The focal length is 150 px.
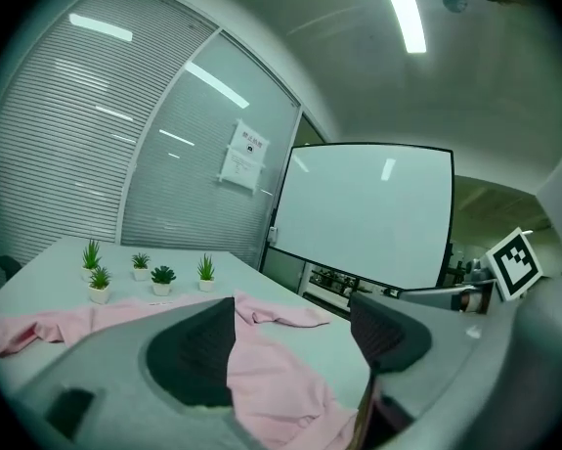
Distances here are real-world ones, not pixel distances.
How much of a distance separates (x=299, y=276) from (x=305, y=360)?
1.971 meters

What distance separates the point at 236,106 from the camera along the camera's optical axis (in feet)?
2.991

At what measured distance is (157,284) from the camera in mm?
349

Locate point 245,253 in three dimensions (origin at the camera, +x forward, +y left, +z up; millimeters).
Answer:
(1270, 310, -252)

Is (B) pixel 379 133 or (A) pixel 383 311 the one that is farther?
(B) pixel 379 133

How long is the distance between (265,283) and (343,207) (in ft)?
2.153

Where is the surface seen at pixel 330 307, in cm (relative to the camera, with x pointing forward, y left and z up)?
(188.5, -70.4, -119.4)

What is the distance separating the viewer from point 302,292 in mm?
2100

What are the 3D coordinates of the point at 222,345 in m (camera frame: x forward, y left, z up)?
(0.065, 0.033, -0.066)

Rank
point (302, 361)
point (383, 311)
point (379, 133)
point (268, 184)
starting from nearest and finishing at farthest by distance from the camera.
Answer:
1. point (383, 311)
2. point (302, 361)
3. point (268, 184)
4. point (379, 133)

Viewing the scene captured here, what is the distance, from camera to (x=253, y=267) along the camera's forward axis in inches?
53.76

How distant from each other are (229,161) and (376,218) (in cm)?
104.4

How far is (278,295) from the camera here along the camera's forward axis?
22.54 inches

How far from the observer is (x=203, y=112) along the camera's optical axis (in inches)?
30.42

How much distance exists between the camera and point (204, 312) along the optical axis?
62 millimetres

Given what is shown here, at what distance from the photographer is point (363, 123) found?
2084 mm

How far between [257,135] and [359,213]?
979 mm

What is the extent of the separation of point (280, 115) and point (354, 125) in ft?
5.839

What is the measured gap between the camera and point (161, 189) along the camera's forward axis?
0.724 m

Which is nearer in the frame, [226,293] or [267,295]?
[226,293]

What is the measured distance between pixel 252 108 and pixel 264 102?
0.156 meters

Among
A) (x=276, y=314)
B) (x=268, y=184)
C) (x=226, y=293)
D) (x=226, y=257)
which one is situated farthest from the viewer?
(x=268, y=184)
